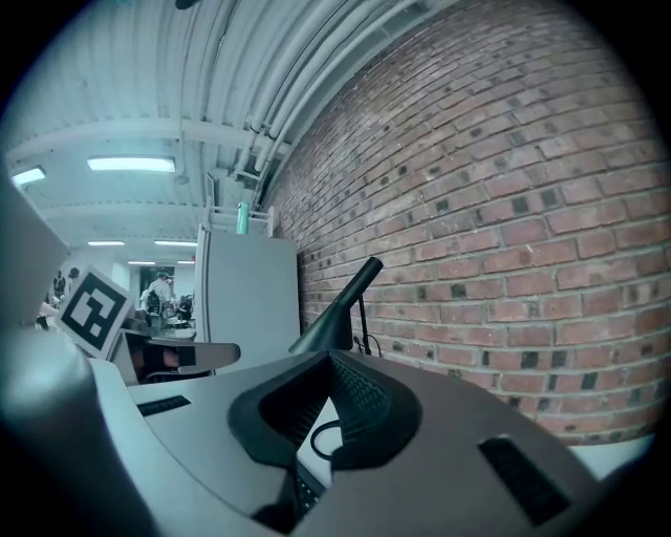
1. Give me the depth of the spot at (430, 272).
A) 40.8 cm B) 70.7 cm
A
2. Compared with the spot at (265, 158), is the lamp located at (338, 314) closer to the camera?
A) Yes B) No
A
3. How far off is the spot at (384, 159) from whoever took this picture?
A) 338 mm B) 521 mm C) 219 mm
B
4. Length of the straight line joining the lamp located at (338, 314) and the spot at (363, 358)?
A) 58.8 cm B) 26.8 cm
B
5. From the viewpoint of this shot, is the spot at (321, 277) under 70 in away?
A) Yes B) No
A
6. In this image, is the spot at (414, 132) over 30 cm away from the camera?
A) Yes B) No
A
